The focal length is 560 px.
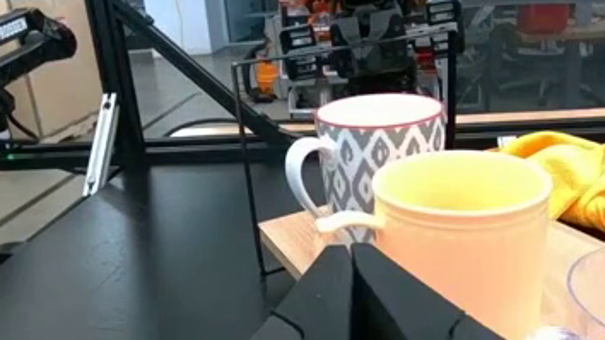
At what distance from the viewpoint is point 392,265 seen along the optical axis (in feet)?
0.306

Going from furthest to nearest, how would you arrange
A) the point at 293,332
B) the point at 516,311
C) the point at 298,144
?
1. the point at 298,144
2. the point at 516,311
3. the point at 293,332

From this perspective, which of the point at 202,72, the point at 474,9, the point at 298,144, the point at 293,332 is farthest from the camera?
the point at 474,9

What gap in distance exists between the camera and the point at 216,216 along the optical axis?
0.600 metres

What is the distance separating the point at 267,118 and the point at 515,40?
0.798 metres

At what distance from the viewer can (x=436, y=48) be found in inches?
20.89

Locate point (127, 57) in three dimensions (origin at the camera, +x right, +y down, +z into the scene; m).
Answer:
(-0.241, -0.155, 0.756)

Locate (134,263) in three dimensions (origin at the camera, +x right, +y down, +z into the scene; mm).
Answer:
(-158, 88, 515)

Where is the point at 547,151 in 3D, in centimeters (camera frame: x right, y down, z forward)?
(23.6, -1.8, 53.6)

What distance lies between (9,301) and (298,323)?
0.478 m

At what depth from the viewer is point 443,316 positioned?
7.3 cm

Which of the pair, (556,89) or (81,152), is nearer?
(81,152)

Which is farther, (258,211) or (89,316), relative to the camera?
(258,211)

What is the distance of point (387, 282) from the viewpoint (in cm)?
8.5

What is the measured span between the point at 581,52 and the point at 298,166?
113.7cm

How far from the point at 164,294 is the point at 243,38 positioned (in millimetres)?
4706

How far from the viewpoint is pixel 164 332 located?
0.409 m

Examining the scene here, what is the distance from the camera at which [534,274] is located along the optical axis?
0.263 metres

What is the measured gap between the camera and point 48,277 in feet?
1.651

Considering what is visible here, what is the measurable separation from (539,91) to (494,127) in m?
0.653

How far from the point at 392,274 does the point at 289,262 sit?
315 millimetres

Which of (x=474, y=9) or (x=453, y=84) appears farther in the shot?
(x=474, y=9)

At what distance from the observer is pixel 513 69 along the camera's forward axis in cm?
132.0
